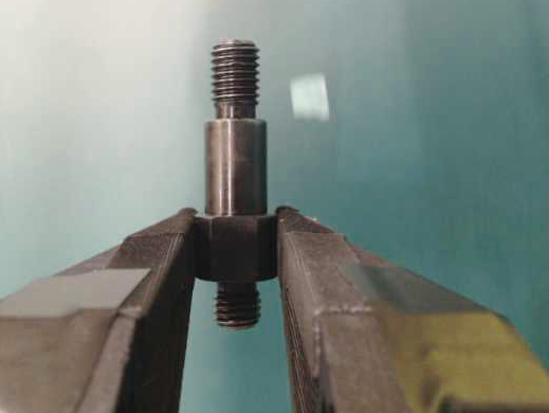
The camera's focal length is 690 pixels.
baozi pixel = not in frame
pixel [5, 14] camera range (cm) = 24.9
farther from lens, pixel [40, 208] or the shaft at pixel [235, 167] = pixel [40, 208]
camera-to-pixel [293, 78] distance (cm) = 22.9
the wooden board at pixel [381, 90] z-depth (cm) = not in view
